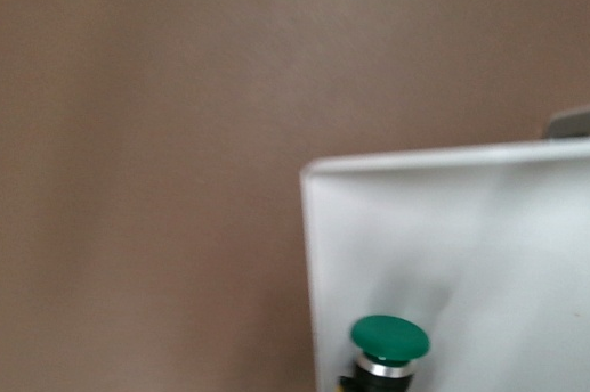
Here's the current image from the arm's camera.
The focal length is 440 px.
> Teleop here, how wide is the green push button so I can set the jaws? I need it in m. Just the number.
0.035
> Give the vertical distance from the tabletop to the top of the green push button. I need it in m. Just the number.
0.115
